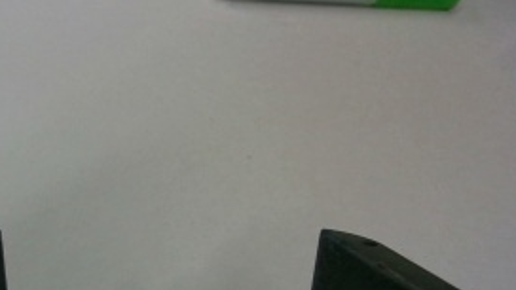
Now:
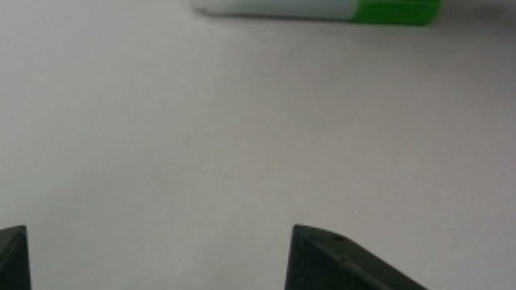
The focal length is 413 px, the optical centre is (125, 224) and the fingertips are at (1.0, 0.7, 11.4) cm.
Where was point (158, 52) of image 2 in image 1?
[179, 36]
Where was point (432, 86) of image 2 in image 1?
[455, 70]
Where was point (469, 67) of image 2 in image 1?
[494, 51]
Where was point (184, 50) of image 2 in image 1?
[206, 34]
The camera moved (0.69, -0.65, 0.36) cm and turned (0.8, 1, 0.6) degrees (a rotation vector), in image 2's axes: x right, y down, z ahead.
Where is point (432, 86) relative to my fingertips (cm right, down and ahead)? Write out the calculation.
Same point in image 1: (455, 70)
Lens distortion: small, but the parallax is too slight for a reliable depth
Depth by eye ≈ 19.4 cm
Right of the camera ≈ 14.6 cm
Down from the camera ≈ -6.5 cm
From the fingertips = (right, down, depth) - fingertips = (14.6, -6.5, 19.4) - (1.0, 0.7, 11.4) = (13.6, -7.2, 8.0) cm
Between the fingers? no
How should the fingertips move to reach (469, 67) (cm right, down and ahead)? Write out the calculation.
Same point in image 1: (494, 51)
Lens distortion: small
With the camera's turn undone = (494, 51) rotated by (-0.8, -1, -0.6) degrees = (477, 57)
Shift in y = 57 - 67 = -10 px
Pixels from centre = 57 - 224 = -167 px
Depth = (focal length × move down - pixels from centre × move ahead) / shift = (413 × (-0.65) - (-167) × 0.36) / (-10) = (-268.45 - (-60.12)) / (-10) = -208.33 / (-10) = 20.8 cm
Right of the camera ≈ 17.5 cm
Down from the camera ≈ -8.0 cm
From the fingertips = (right, down, depth) - fingertips = (17.5, -8.0, 20.8) - (1.0, 0.7, 11.4) = (16.5, -8.7, 9.4) cm
Between the fingers? no
